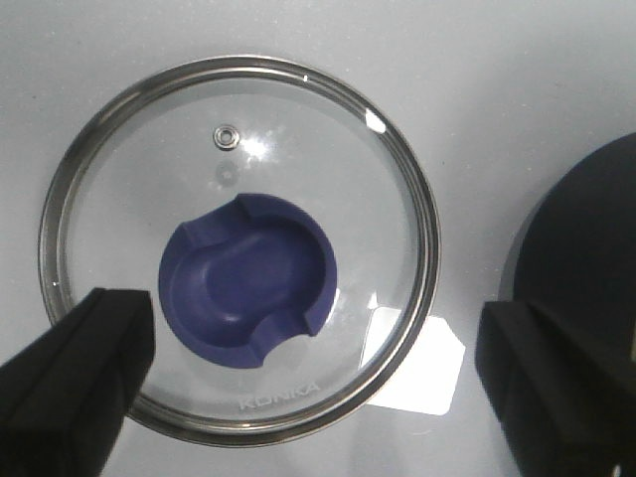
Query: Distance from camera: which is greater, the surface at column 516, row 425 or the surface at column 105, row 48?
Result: surface at column 105, row 48
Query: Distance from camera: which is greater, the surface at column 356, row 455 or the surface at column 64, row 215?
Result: surface at column 356, row 455
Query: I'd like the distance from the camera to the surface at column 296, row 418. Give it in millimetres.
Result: 231
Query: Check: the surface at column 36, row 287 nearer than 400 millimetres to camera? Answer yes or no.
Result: yes
